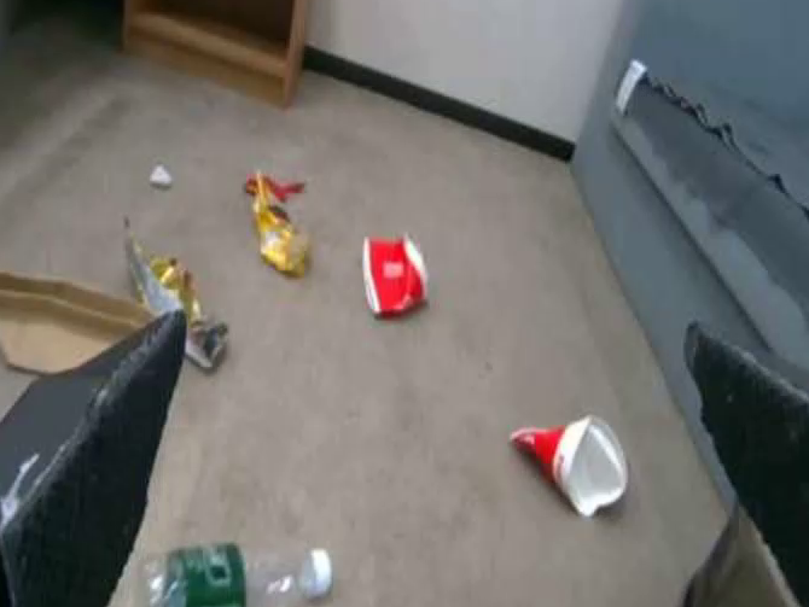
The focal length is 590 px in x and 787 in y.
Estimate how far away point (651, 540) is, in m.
0.74
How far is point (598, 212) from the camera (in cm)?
143.9
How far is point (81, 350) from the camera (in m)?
0.65
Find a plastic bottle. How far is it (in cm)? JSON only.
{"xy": [211, 594], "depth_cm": 46.5}
